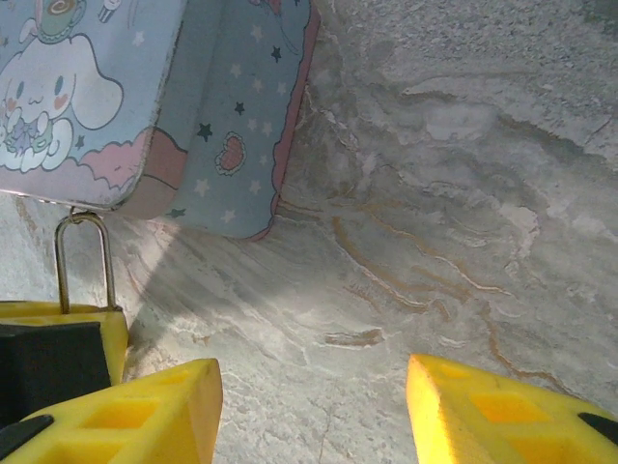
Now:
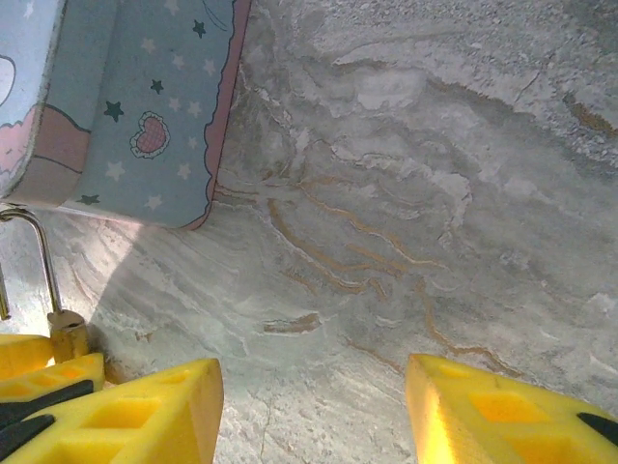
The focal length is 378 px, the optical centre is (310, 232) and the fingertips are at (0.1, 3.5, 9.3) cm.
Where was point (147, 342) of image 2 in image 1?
[204, 345]
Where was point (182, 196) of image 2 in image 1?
[252, 210]
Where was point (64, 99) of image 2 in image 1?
[170, 122]
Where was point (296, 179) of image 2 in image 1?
[362, 200]
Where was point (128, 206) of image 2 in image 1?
[207, 219]
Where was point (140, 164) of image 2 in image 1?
[221, 181]
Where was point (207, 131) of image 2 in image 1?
[275, 150]
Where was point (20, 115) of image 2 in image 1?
[130, 136]
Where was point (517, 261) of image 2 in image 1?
[583, 294]
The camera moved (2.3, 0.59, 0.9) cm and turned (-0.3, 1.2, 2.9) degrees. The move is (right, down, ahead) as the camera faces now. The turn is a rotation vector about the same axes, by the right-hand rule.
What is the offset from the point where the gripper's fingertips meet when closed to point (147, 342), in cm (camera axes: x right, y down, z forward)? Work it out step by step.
Match in image 1: (204, 345)
Lens distortion: small
Without the rotation = (204, 345) rotated by (0.3, -1.2, -2.9) degrees = (201, 349)
Shift in x = 201 - 147 = 54 px
Pixels from centre = 201 - 310 = -109 px
Depth = (focal length * move right - pixels from centre * move ahead) / shift = (378 * 2.3 - (-109) * 0.9) / 54 = (869.4 - (-98.1)) / 54 = 967.5 / 54 = 17.9 cm
Right of the camera = (x - centre x) * depth / focal length = (147 - 310) * 17.9 / 378 = -7.7 cm
Down from the camera = (y - centre y) * depth / focal length = (342 - 232) * 17.9 / 378 = 5.2 cm
From the fingertips = (right, down, depth) - fingertips = (-7.7, 5.2, 17.9) - (0.1, 3.5, 9.3) = (-7.8, 1.7, 8.6) cm
Between the fingers? no
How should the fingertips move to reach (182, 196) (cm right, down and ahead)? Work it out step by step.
Match in image 1: (252, 210)
Lens distortion: small
Without the rotation = (252, 210) rotated by (0.3, -1.2, -2.9) degrees = (243, 211)
Shift in x = 243 - 182 = 61 px
Pixels from centre = 243 - 310 = -67 px
Depth = (focal length * move right - pixels from centre * move ahead) / shift = (378 * 2.3 - (-67) * 0.9) / 61 = (869.4 - (-60.3)) / 61 = 929.7 / 61 = 15.2 cm
Right of the camera = (x - centre x) * depth / focal length = (182 - 310) * 15.2 / 378 = -5.1 cm
Down from the camera = (y - centre y) * depth / focal length = (196 - 232) * 15.2 / 378 = -1.4 cm
From the fingertips = (right, down, depth) - fingertips = (-5.1, -1.4, 15.2) - (0.1, 3.5, 9.3) = (-5.2, -4.9, 5.9) cm
Between the fingers? no
